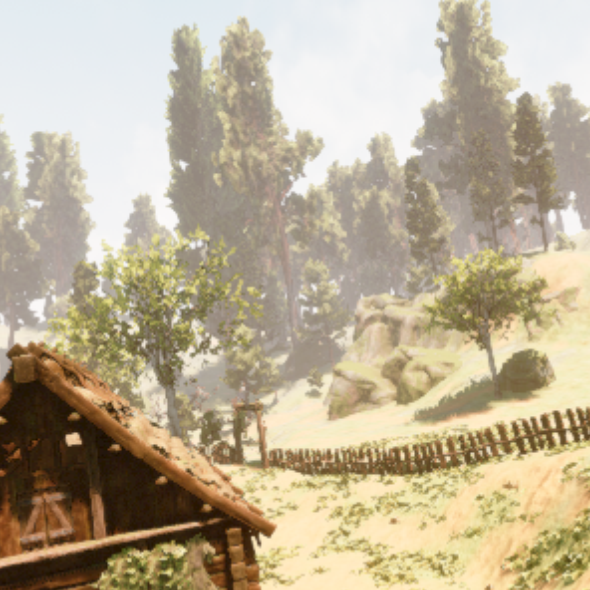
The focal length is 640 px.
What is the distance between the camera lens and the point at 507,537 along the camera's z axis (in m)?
18.4

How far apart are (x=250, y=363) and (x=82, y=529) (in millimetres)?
61154

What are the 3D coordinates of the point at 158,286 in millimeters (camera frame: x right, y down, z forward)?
(-8468, -441, 42678)

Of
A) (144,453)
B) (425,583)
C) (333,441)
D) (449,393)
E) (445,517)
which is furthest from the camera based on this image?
(449,393)

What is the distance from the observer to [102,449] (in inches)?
580

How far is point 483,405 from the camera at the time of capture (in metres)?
41.7

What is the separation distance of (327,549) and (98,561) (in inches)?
476

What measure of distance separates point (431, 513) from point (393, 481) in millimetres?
3925

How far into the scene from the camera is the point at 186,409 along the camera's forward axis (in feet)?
224

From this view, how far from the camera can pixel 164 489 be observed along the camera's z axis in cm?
1481

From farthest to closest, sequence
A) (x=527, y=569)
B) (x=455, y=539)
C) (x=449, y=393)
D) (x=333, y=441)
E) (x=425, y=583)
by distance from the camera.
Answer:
1. (x=449, y=393)
2. (x=333, y=441)
3. (x=455, y=539)
4. (x=425, y=583)
5. (x=527, y=569)

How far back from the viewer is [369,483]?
91.9ft

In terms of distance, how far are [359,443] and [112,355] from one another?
18.5 meters

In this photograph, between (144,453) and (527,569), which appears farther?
(527,569)

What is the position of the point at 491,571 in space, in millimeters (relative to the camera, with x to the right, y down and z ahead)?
(5770, 8062, 17723)

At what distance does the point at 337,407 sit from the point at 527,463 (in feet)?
128

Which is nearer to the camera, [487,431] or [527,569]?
[527,569]

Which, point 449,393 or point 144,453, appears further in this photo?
point 449,393

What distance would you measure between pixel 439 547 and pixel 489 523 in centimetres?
208

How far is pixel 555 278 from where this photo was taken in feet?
184

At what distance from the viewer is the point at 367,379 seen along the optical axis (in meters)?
59.0

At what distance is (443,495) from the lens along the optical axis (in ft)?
76.8

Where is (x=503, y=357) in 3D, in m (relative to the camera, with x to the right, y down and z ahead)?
(17.98, 5.48, 52.41)
